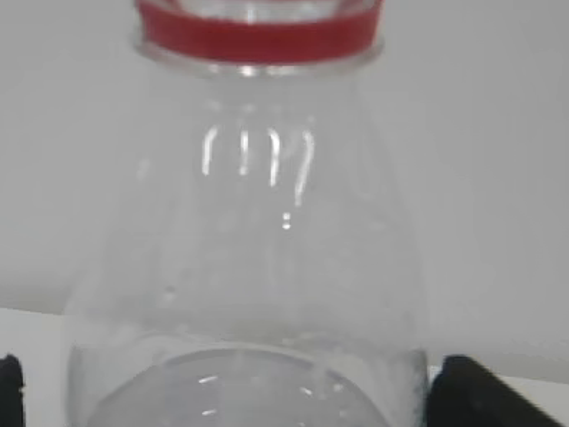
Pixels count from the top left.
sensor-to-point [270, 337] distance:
15 inches
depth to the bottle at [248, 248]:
15 inches
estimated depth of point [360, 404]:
13 inches
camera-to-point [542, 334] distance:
15 inches
